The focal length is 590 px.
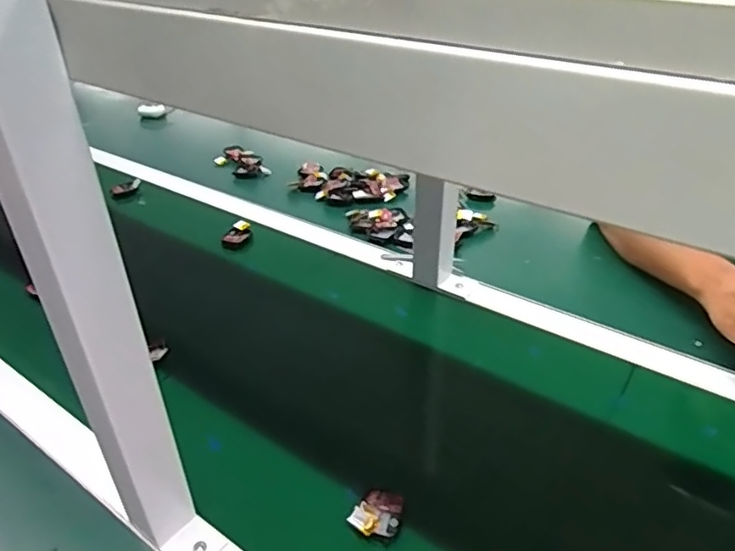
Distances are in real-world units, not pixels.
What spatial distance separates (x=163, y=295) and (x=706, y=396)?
0.612 m

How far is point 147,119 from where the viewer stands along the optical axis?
1304 millimetres

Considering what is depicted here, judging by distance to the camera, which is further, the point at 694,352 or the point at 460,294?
the point at 460,294

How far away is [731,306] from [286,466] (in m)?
0.480

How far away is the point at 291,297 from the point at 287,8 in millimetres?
571

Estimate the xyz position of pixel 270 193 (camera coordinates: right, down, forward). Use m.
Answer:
(-0.170, -0.144, 1.023)

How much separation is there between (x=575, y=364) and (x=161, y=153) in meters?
1.118

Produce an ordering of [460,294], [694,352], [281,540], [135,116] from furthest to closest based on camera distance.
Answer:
[135,116] > [460,294] > [694,352] > [281,540]

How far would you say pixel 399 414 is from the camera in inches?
30.61

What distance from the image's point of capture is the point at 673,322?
0.700m

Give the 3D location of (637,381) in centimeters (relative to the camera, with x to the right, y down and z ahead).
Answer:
(27.7, 10.9, 61.3)

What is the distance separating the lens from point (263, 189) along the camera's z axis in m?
1.027

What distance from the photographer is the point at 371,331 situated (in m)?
0.754

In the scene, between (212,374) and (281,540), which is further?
(212,374)

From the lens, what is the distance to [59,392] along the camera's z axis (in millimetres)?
659

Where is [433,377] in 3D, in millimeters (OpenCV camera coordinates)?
(85, 132, 765)

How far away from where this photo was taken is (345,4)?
0.600ft

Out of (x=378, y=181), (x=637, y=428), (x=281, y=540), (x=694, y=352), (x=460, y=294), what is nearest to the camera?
(x=281, y=540)

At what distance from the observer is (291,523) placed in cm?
49.3

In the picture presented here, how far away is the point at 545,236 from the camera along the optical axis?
86.4 centimetres

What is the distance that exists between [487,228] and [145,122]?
0.852m

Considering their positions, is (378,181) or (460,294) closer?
(460,294)

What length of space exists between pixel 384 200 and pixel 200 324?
370mm
